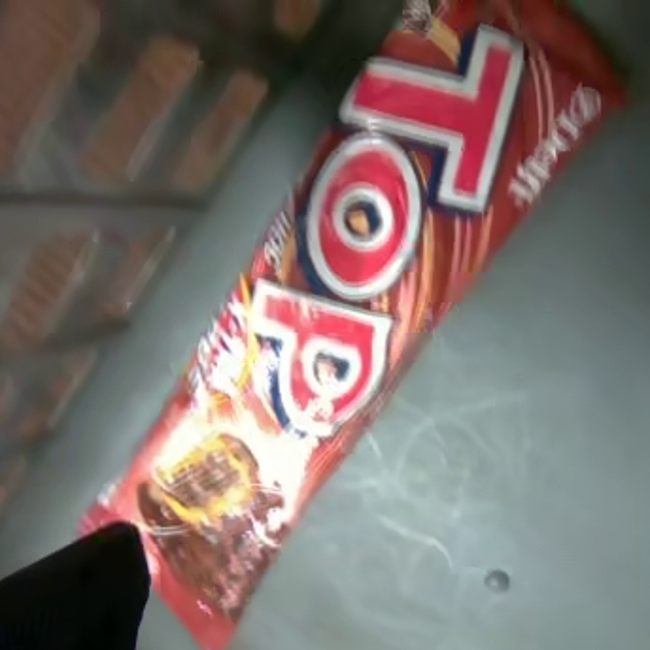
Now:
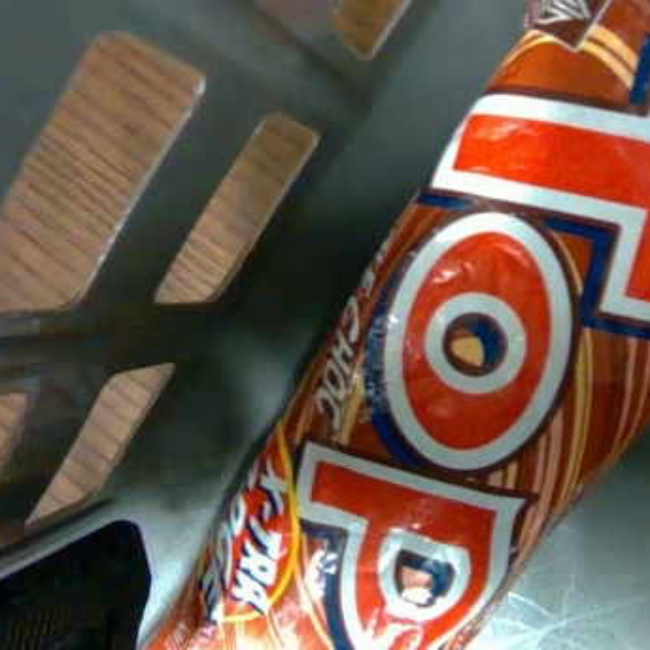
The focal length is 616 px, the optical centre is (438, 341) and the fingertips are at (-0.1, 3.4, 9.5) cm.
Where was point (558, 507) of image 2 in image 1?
[415, 326]
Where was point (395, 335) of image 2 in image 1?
[314, 212]
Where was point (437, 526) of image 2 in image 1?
[339, 335]
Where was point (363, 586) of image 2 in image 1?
[294, 375]
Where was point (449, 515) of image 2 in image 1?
[347, 328]
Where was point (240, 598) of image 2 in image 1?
[216, 387]
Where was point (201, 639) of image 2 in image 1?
[189, 416]
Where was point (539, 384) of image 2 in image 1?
[402, 244]
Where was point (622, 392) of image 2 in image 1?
[452, 252]
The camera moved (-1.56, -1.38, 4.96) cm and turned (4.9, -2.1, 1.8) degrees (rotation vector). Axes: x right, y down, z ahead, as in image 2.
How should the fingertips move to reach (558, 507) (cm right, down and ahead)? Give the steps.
Same point in image 1: (415, 326)
Lens distortion: small
Corrected for the turn = (415, 326) rotated by (-4.9, 2.1, -1.8) degrees = (438, 379)
Shift in y = 379 - 507 = -128 px
Pixels from centre = 379 - 341 = 38 px
Depth = (focal length × move down - pixels from centre × move ahead) / shift = (616 × (-1.38) - 38 × 4.96) / (-128) = (-850.08 - 188.48) / (-128) = -1038.56 / (-128) = 8.1 cm
Right of the camera = (x - centre x) × depth / focal length = (558 - 438) × 8.1 / 616 = 1.6 cm
Down from the camera = (y - centre y) × depth / focal length = (507 - 341) × 8.1 / 616 = 2.2 cm
From the fingertips = (right, down, depth) - fingertips = (1.6, 2.2, 8.1) - (-0.1, 3.4, 9.5) = (1.7, -1.2, -1.4) cm
Between the fingers? maybe
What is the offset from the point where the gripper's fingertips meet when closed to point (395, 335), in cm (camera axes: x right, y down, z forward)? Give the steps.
Same point in image 1: (314, 212)
Lens distortion: small
Corrected for the turn = (314, 212) rotated by (-4.9, 2.1, -1.8) degrees = (336, 270)
Shift in y = 270 - 335 = -65 px
Pixels from centre = 270 - 341 = -71 px
Depth = (focal length × move down - pixels from centre × move ahead) / shift = (616 × (-1.38) - (-71) × 4.96) / (-65) = (-850.08 - (-352.16)) / (-65) = -497.92 / (-65) = 7.7 cm
Right of the camera = (x - centre x) × depth / focal length = (395 - 438) × 7.7 / 616 = -0.5 cm
Down from the camera = (y - centre y) × depth / focal length = (335 - 341) × 7.7 / 616 = -0.1 cm
From the fingertips = (right, down, depth) - fingertips = (-0.5, -0.1, 7.7) - (-0.1, 3.4, 9.5) = (-0.4, -3.5, -1.8) cm
Between the fingers? no
